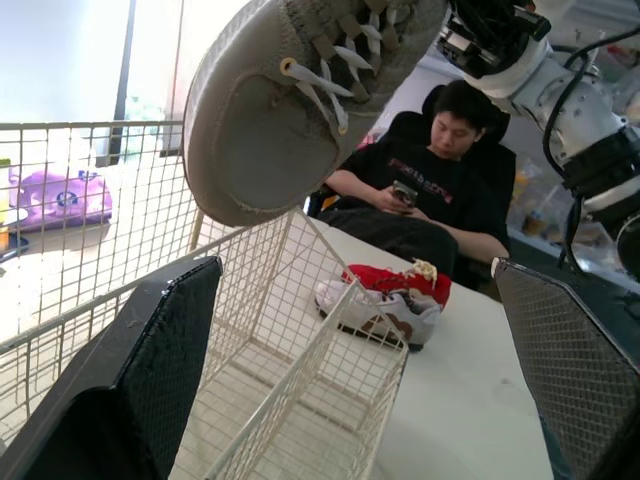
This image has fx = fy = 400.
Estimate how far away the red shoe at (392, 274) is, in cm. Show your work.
Actual size: about 15.4 cm
Opposite edges: (352, 265), (450, 288)
Apparent size = sqrt((450 - 352)^2 + (288 - 265)^2) = 101 px
Distance = focal length * actual size / apparent size = 400 * 15.4 / 101 = 61.0 cm
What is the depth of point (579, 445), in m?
0.067
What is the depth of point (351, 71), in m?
0.193
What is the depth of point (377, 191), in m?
1.142
